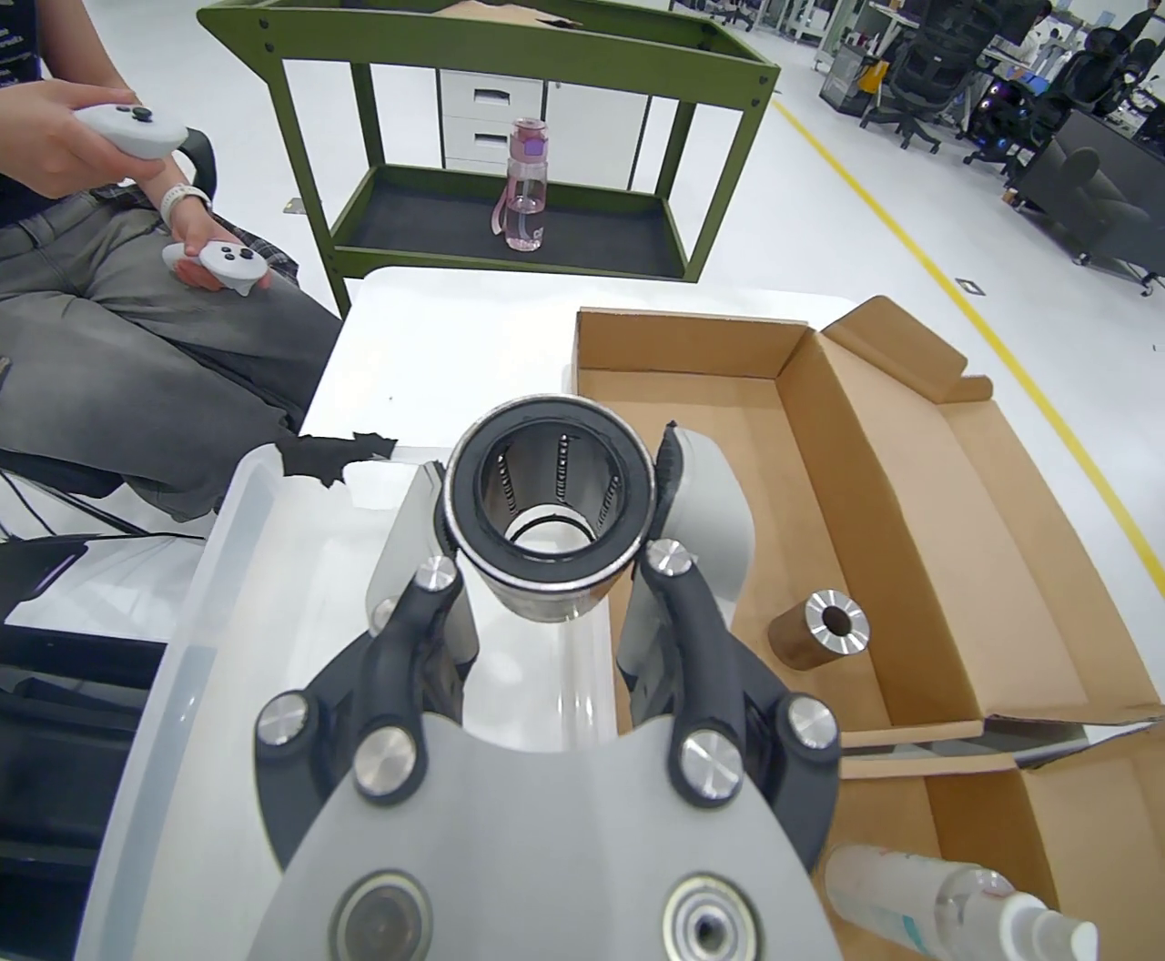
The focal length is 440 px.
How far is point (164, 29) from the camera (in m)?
2.905
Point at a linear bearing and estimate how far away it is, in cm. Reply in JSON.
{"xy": [544, 582], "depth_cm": 9.9}
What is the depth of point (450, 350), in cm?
43.3
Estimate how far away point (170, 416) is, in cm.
45.7
